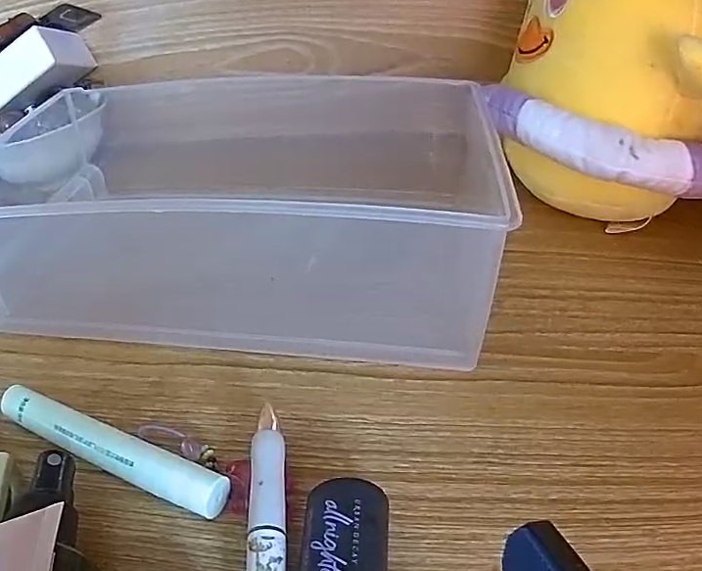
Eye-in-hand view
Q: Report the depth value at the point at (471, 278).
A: 21.8 cm.
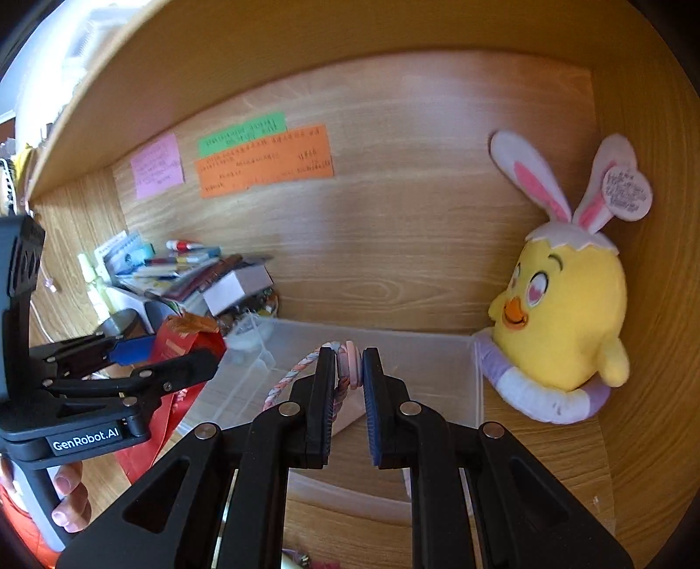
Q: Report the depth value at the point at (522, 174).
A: 20.6 cm.
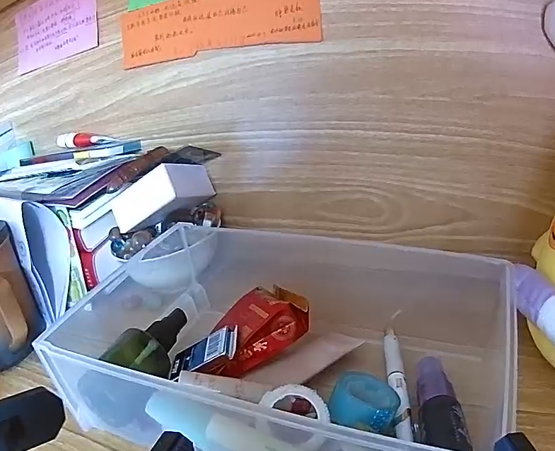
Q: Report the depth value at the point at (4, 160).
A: 48.1 cm.
